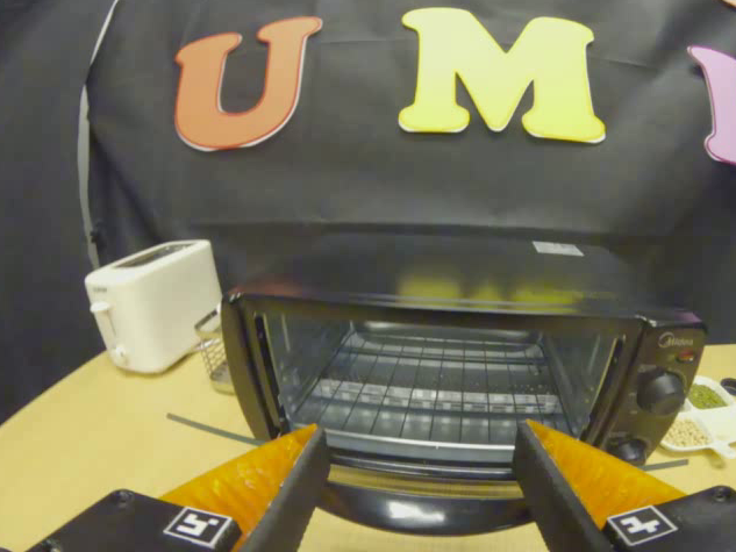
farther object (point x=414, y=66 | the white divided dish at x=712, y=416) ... point x=414, y=66
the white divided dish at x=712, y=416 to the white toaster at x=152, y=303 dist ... 678 millimeters
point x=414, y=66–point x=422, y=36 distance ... 68 millimeters
